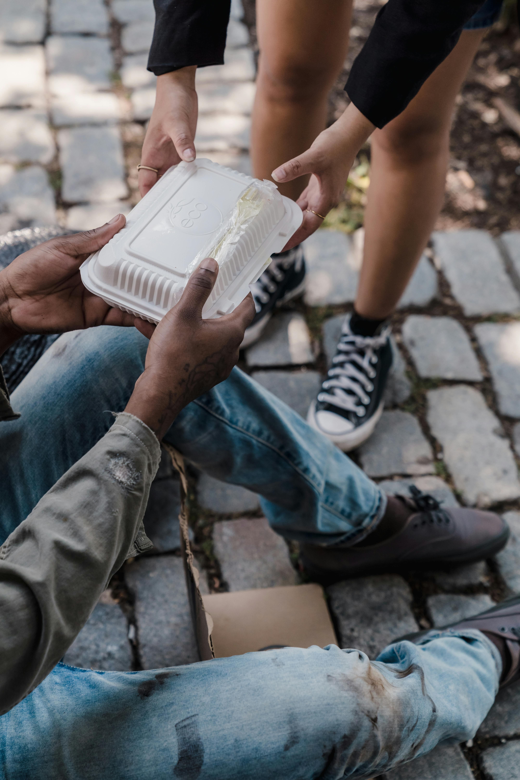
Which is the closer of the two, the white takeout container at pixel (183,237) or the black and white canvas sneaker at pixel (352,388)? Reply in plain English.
In the comparison between the white takeout container at pixel (183,237) and the black and white canvas sneaker at pixel (352,388), the closer to the camera is the white takeout container.
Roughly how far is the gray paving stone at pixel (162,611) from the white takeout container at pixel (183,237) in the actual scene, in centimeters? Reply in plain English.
Taking depth into account, the gray paving stone at pixel (162,611) and the white takeout container at pixel (183,237) are 50 centimeters apart.
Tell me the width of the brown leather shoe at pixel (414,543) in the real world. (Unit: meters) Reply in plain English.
The real-world width of the brown leather shoe at pixel (414,543) is close to 0.11 meters.
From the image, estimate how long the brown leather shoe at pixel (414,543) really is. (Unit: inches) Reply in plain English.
Lengthwise, the brown leather shoe at pixel (414,543) comes in at around 11 inches.
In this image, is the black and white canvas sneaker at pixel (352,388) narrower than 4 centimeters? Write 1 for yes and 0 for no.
0
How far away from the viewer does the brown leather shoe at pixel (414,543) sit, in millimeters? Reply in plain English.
The distance from the camera to the brown leather shoe at pixel (414,543) is 1183 millimeters.
